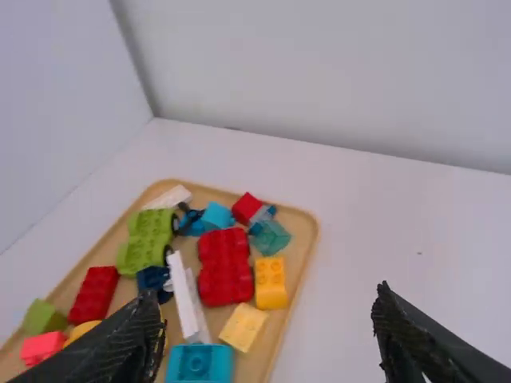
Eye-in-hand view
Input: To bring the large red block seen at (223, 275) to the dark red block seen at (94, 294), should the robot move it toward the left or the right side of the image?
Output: left
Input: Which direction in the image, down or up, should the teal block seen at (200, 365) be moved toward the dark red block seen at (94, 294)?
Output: up
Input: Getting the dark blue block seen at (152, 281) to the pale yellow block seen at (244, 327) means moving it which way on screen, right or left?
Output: right
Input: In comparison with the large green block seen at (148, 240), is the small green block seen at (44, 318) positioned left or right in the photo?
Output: left
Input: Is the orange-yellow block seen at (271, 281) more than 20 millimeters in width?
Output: Yes
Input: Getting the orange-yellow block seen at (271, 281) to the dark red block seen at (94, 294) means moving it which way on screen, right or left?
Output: left
